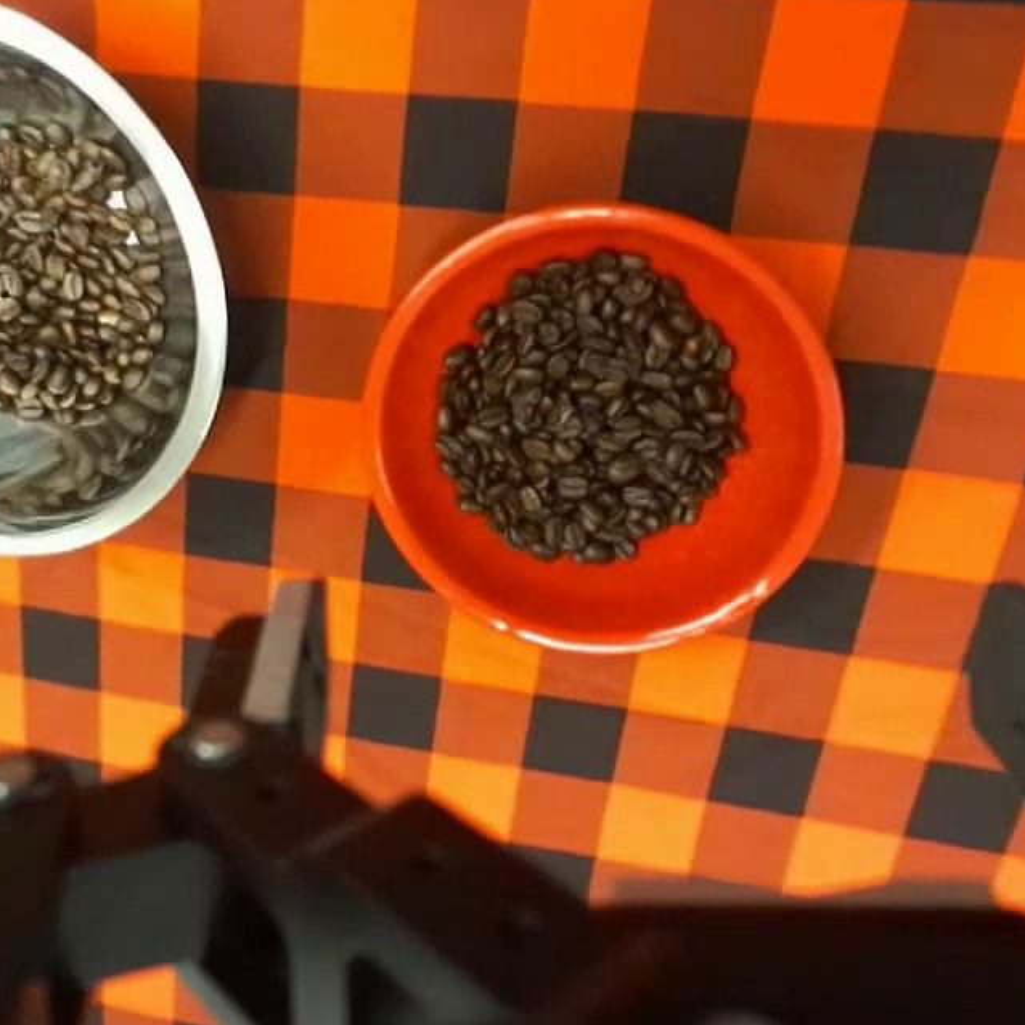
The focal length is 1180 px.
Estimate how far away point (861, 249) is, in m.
0.424
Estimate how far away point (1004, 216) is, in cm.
40.9
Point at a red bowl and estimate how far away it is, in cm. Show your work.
Location: (633, 604)
Edges: (372, 451), (841, 404)
Span in the image = sqrt((841 - 372)**2 + (451 - 404)**2) = 471 px
Actual span ~ 17.1 cm
Depth = focal length * actual span / span in the image = 1180 * 17.1 / 471 = 42.8 cm
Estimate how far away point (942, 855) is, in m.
0.511
